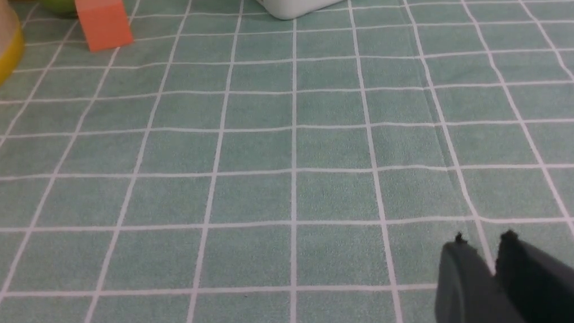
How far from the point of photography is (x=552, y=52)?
1.254ft

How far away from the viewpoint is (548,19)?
41.6 centimetres

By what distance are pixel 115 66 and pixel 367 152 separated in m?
0.21

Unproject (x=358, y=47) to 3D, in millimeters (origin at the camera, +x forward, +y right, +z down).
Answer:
(399, 55, -88)

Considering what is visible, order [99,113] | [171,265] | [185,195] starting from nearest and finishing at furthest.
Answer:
[171,265]
[185,195]
[99,113]

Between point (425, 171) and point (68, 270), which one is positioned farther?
point (425, 171)

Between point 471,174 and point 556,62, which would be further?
point 556,62

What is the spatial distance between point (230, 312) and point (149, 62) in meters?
0.23

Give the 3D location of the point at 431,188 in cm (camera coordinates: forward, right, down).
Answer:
(29.3, 8.2, 1.6)

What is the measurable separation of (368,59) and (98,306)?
0.833 ft

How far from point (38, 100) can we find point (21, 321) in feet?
0.59

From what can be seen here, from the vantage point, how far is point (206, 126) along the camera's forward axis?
1.117 ft

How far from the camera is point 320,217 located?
0.28m

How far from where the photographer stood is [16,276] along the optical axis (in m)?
0.26

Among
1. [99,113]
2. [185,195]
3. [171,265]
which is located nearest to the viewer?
[171,265]

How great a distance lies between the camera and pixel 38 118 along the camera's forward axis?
35.3cm

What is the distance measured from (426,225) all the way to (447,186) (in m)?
0.03

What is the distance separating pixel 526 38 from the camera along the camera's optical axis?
39.6 centimetres

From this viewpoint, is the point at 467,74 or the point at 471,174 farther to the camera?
the point at 467,74

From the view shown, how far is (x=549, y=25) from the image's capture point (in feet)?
1.34

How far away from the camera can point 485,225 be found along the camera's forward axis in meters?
0.27

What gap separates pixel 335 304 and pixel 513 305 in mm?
154

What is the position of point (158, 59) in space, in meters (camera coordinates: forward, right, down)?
(0.399, -0.100, -0.079)
